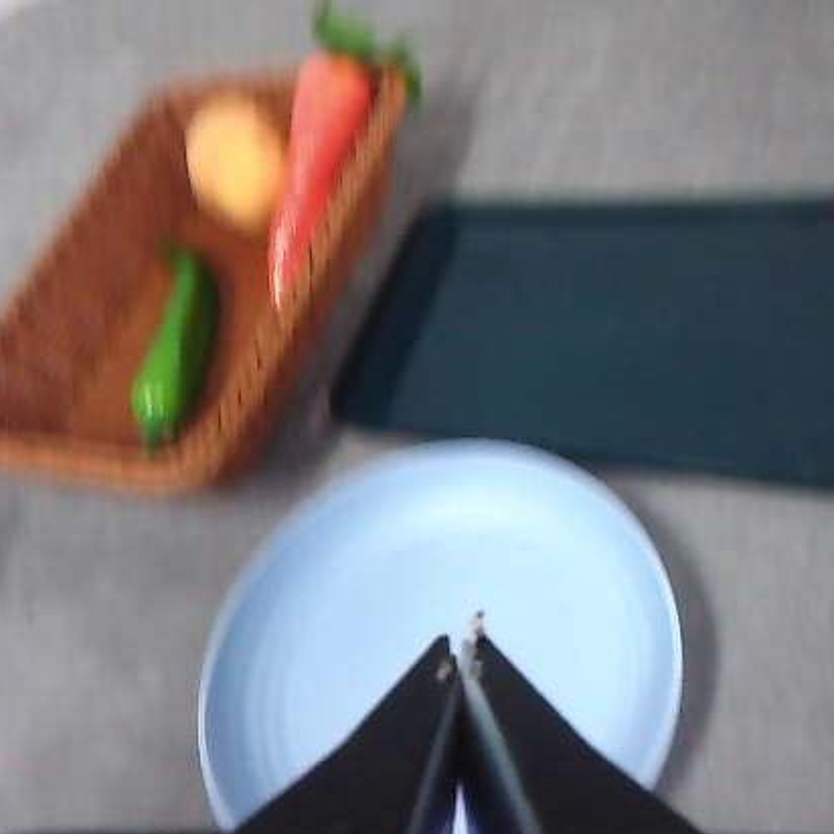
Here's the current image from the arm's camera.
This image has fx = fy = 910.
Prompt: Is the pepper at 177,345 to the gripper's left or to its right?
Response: Left

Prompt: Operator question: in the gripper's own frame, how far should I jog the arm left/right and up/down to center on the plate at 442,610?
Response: 9 millimeters left and 123 millimeters down

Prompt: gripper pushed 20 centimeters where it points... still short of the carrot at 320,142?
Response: Yep

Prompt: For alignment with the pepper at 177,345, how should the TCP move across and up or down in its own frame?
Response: 151 millimeters left and 35 millimeters down

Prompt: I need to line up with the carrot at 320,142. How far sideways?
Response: 75 millimeters left

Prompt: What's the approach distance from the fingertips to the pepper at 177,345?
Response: 374 millimeters

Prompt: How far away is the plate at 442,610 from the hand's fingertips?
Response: 274 millimeters

